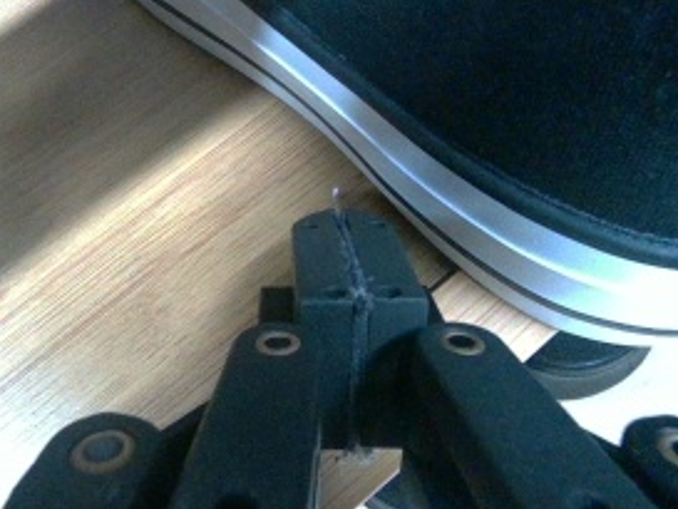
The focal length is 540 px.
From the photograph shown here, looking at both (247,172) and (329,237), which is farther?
(247,172)

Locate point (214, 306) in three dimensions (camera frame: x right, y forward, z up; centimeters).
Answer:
(-2.7, 11.5, -1.1)

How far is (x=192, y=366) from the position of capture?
0.363 ft

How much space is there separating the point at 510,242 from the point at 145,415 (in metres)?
0.080

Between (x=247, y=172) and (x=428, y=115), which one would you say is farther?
(x=247, y=172)

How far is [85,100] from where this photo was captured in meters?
0.141

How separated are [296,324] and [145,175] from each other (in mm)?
73

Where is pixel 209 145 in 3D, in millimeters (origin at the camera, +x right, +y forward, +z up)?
(-32, 131, 27)

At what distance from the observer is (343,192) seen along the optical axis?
12.2 cm

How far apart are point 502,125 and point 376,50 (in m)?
0.029

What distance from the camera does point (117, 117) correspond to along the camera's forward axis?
13.8 centimetres

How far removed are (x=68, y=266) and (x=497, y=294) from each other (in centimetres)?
9.7

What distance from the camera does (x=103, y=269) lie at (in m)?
0.121

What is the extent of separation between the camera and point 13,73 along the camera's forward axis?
0.486 ft

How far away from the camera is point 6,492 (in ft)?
0.345

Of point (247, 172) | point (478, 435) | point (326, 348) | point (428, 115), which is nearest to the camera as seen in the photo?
point (478, 435)

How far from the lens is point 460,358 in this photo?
7.1 cm

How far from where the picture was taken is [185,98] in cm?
13.8

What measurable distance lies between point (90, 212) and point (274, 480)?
0.099 meters

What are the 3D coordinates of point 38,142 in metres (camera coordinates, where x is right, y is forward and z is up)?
(-0.081, 0.137, 0.030)

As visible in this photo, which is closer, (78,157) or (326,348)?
(326,348)

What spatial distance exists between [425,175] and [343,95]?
0.023m

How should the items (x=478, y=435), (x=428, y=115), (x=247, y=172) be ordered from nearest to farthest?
(x=478, y=435) < (x=428, y=115) < (x=247, y=172)
